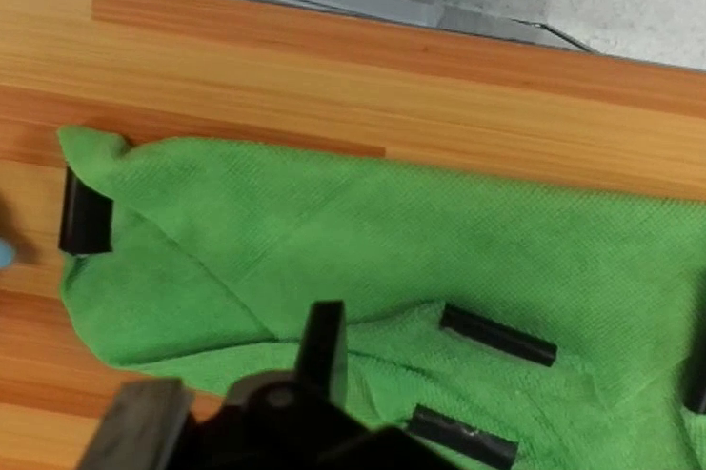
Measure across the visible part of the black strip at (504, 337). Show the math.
True size ≈ 4.8 cm
Edge pixels: (442, 314), (554, 357)
Size in the image = √((554 − 442)² + (357 − 314)²) = 120 px
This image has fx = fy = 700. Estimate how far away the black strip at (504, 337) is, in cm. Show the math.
Distance = focal length × true size / size in the image = 700 × 4.8 / 120 = 28.0 cm
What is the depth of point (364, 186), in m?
0.282
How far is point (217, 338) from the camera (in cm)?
30.6
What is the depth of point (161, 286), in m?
0.301
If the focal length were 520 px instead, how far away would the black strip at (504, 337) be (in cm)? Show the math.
Distance = focal length × true size / size in the image = 520 × 4.8 / 120 = 20.8 cm
